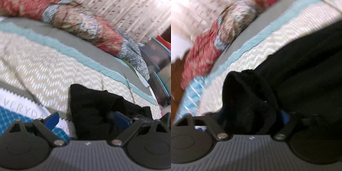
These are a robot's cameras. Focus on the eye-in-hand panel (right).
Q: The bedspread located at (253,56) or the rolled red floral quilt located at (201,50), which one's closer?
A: bedspread
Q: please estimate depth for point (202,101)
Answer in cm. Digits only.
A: 61.8
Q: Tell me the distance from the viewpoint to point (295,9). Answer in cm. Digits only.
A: 24.0
